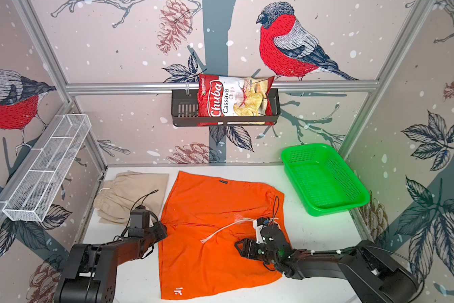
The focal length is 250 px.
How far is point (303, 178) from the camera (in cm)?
116.2
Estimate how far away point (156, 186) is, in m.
1.102
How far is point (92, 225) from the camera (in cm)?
102.3
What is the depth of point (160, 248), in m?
0.945
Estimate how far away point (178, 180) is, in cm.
116.9
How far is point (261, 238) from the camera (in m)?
0.753
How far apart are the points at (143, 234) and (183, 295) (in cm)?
25.9
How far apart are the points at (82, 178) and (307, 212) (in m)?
1.004
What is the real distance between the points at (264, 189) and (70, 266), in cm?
82.0
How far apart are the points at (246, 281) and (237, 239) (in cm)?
15.8
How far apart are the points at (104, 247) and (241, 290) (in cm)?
52.5
